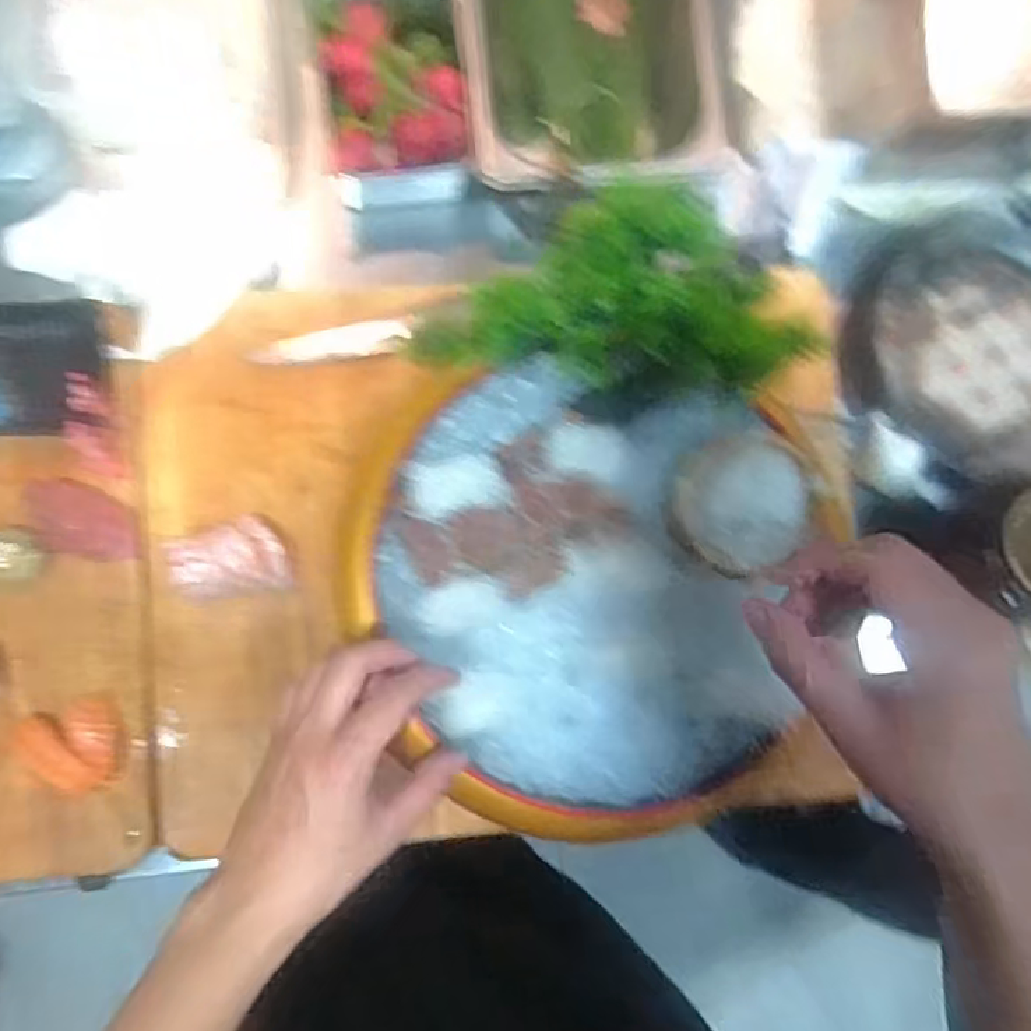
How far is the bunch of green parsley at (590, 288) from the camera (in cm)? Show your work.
Edge pixels: (410, 341), (822, 341)
Physical size ≈ 23.1 cm
Size in the image = 822 − 410 = 412 px
Focal length ≈ 810 px
Distance from the camera = focal length × physical size / size in the image = 810 × 23.1 / 412 = 45.4 cm
